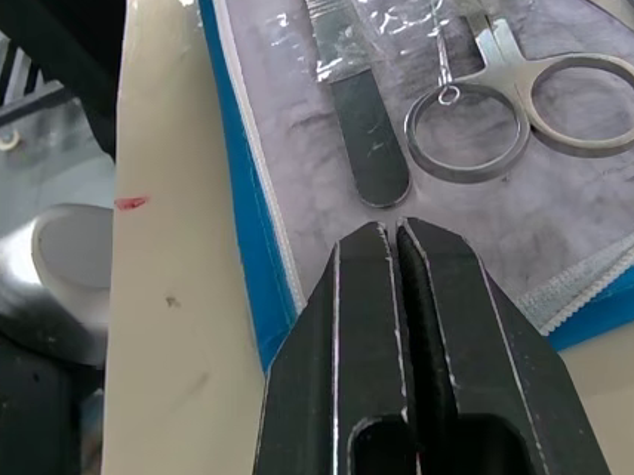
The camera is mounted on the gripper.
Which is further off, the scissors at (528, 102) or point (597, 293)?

The scissors at (528, 102).

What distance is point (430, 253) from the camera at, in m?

0.080 metres.

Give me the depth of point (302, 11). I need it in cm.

14.9 centimetres.

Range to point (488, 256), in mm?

103 millimetres.

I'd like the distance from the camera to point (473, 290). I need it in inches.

2.8 inches.

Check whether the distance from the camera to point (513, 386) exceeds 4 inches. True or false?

False.

